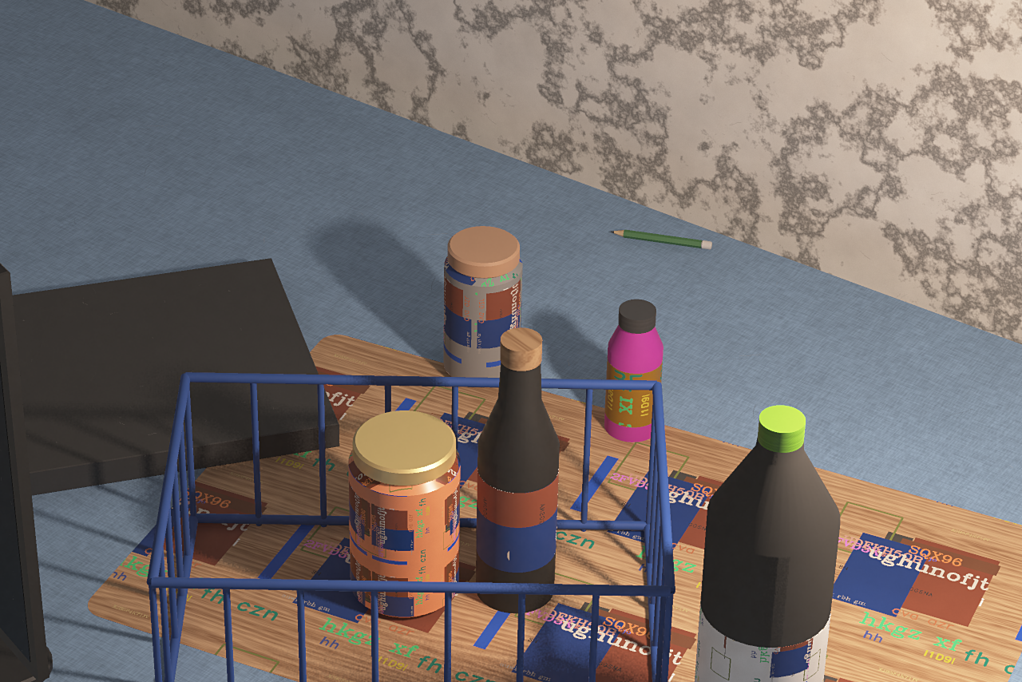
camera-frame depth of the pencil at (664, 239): 2.59 meters.
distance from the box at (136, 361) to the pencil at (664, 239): 0.50 meters.
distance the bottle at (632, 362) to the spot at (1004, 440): 0.32 meters.
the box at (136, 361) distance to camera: 2.39 meters.
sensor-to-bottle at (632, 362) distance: 2.30 meters.
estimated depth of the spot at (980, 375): 2.43 meters.
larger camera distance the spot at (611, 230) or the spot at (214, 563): The spot at (611, 230).
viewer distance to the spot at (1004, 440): 2.36 meters.
